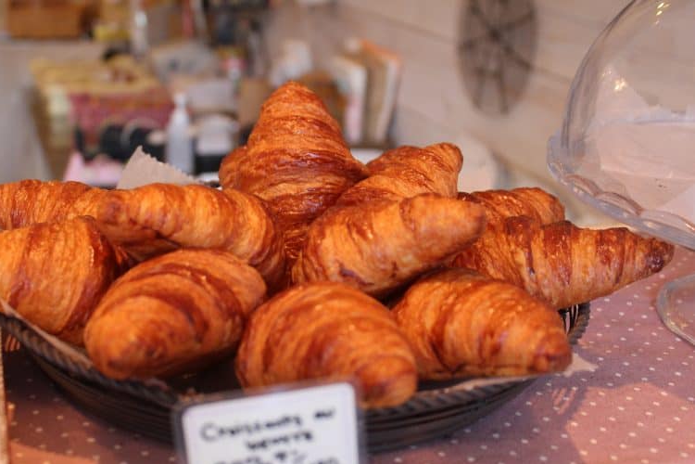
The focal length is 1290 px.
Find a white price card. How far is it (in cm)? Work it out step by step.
Pixel: (271, 442)
Edge pixels: (186, 455), (359, 427)
Apparent size = √((359 − 186)² + (455 − 427)²) = 175 px
Actual size ≈ 8.0 cm
Depth = focal length × actual size ÷ apparent size = 1290 × 8.0 ÷ 175 = 59.0 cm
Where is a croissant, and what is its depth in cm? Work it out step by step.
Pixel: (565, 259)
Edge pixels: (458, 255), (669, 261)
Apparent size = √((669 − 458)² + (261 − 255)²) = 211 px
Actual size ≈ 12.3 cm
Depth = focal length × actual size ÷ apparent size = 1290 × 12.3 ÷ 211 = 75.2 cm
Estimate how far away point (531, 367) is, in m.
0.65
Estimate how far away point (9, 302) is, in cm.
69.6
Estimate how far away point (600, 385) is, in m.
0.77
